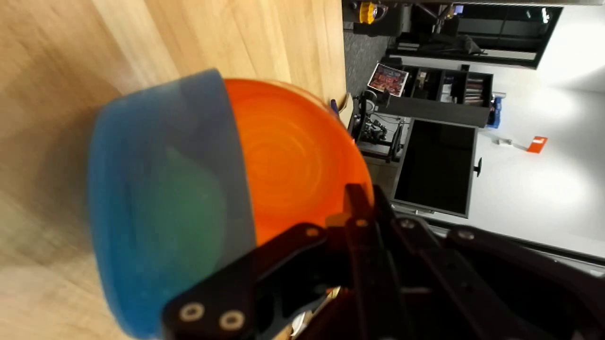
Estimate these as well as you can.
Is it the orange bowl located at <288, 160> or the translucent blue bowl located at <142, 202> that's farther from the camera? The orange bowl
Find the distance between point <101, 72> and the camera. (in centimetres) About 16.5 centimetres
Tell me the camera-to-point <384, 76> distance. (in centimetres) About 519.3 centimetres
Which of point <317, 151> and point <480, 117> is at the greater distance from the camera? Point <480, 117>
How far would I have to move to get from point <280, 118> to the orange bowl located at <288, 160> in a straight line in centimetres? About 2.3 centimetres
